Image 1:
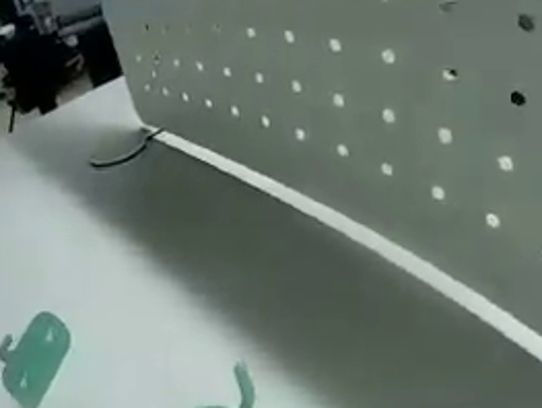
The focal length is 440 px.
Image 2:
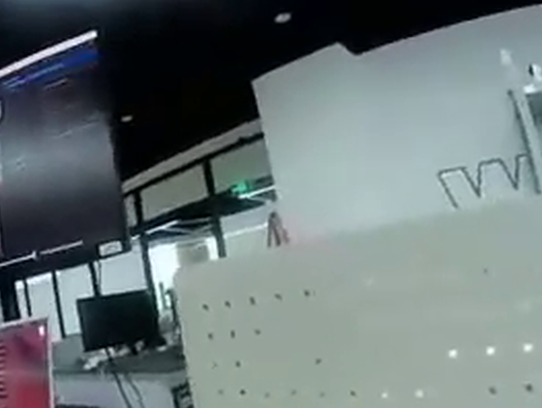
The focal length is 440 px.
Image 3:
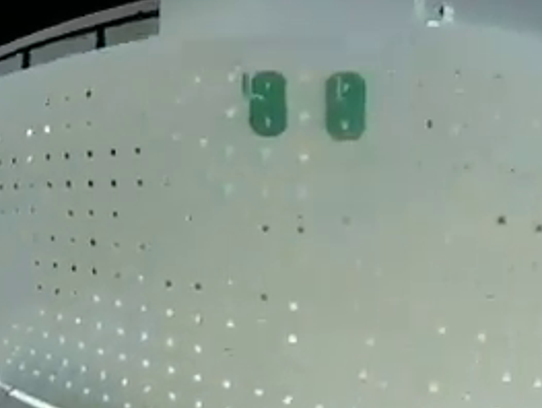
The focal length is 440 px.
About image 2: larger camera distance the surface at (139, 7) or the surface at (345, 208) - the surface at (345, 208)
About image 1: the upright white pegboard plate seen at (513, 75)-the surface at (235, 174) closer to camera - the upright white pegboard plate seen at (513, 75)
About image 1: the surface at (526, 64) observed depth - 118 mm
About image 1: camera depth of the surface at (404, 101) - 164 mm
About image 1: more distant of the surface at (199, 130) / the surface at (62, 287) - the surface at (199, 130)
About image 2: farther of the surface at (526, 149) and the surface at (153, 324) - the surface at (153, 324)
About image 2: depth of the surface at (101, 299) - 2652 mm
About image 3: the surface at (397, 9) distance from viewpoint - 2583 mm
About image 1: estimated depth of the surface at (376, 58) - 164 mm
